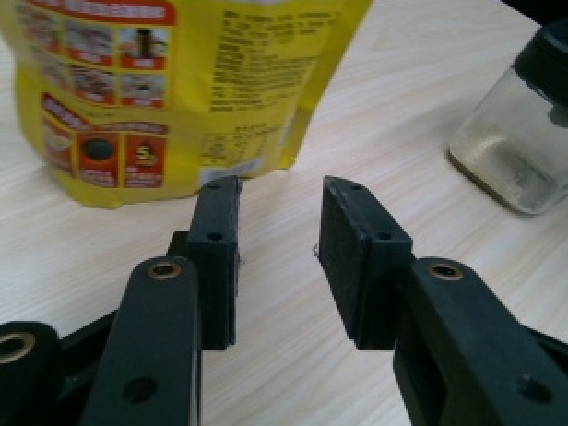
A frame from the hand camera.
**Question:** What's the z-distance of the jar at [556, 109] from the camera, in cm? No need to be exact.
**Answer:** 22 cm

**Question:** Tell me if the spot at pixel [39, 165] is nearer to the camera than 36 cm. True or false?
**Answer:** True

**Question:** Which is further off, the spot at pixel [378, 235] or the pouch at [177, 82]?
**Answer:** The pouch at [177, 82]

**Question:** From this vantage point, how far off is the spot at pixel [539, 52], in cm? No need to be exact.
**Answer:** 22 cm

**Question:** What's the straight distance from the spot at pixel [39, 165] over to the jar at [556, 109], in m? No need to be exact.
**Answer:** 0.26 m

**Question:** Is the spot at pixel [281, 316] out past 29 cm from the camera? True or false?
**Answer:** False

